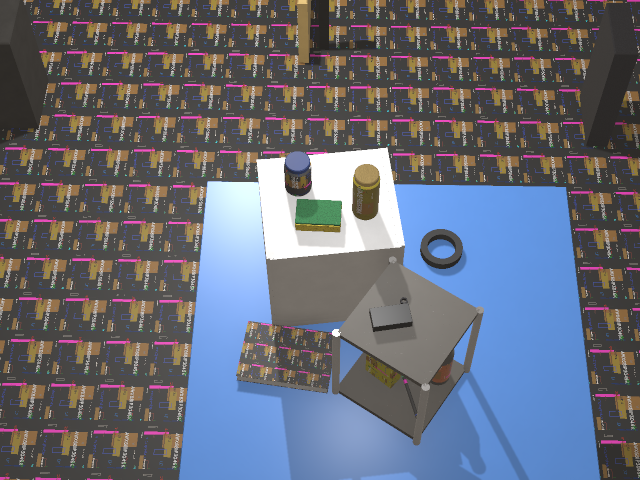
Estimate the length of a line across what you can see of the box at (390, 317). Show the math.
Real size ≈ 9.1 cm
Endpoints: (371, 320), (410, 314)
Size in pixels = sqrt((410 - 371)^2 + (320 - 314)^2) = 39 px
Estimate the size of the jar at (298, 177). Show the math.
Real size ≈ 11.3 cm
Endpoints: (298, 151), (298, 196)
Size in pixels = 196 - 151 = 45 px
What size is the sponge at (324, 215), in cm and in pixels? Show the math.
Real size ≈ 10.4 cm
Endpoints: (296, 214), (340, 216)
Size in pixels = sqrt((340 - 296)^2 + (216 - 214)^2) = 44 px
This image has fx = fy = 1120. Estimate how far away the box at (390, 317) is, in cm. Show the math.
Distance from the camera = focal length * real size / size in pixels = 1120 * 9.1 / 39 = 261.3 cm
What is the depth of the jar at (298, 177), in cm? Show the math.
Distance from the camera = focal length * real size / size in pixels = 1120 * 11.3 / 45 = 281.2 cm
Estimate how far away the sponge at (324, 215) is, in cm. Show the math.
Distance from the camera = focal length * real size / size in pixels = 1120 * 10.4 / 44 = 264.7 cm
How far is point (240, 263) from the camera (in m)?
3.004
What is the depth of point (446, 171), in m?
4.037
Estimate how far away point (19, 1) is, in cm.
388.0
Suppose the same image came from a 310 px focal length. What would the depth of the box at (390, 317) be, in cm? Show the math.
Distance from the camera = focal length * real size / size in pixels = 310 * 9.1 / 39 = 72.3 cm
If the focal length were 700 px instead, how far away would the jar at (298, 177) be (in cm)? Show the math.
Distance from the camera = focal length * real size / size in pixels = 700 * 11.3 / 45 = 175.8 cm
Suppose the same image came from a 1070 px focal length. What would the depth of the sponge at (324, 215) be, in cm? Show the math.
Distance from the camera = focal length * real size / size in pixels = 1070 * 10.4 / 44 = 252.9 cm
